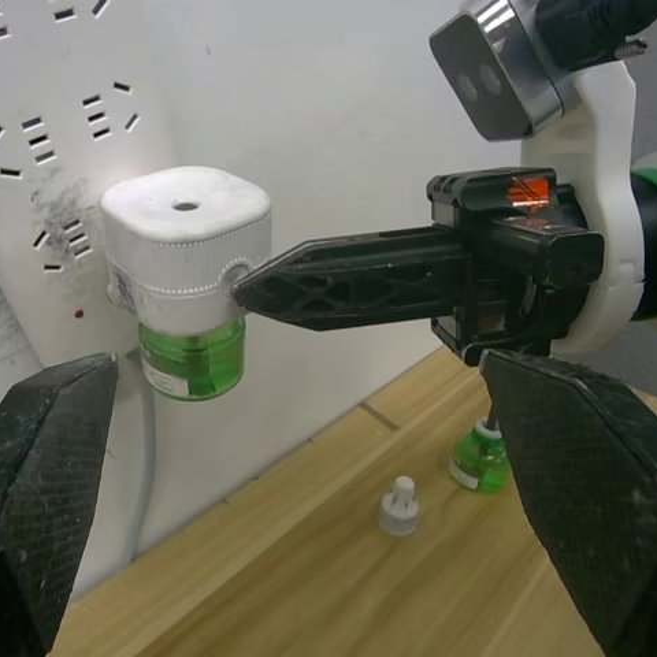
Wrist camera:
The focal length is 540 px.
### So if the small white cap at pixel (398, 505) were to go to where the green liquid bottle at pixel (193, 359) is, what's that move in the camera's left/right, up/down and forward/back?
11.9 centimetres to the left, 10.9 centimetres up, 17.0 centimetres back

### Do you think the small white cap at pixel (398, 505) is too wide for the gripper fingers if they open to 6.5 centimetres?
no

